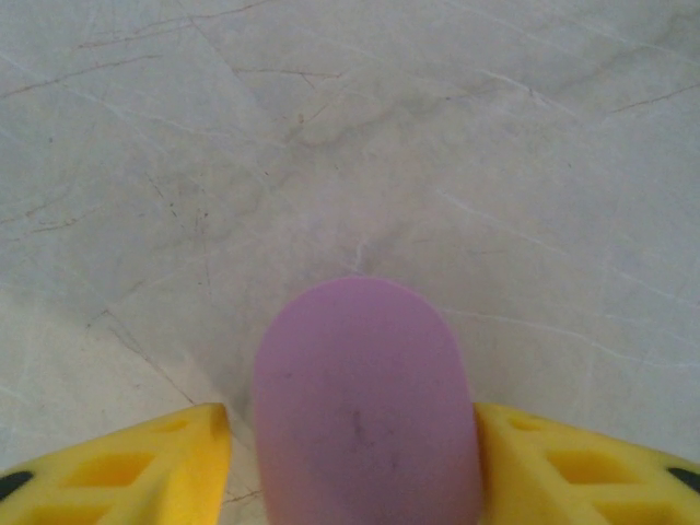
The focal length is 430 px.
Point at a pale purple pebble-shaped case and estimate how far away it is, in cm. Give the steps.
Location: (365, 429)
Edge pixels: (254, 401), (469, 401)
Span in pixels = 469 - 254 = 215 px
True span ~ 3.9 cm
Distance from the camera = focal length * true span / span in pixels = 430 * 3.9 / 215 = 7.8 cm
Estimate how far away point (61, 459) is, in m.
0.065
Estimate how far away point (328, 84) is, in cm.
10.8
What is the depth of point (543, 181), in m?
0.106
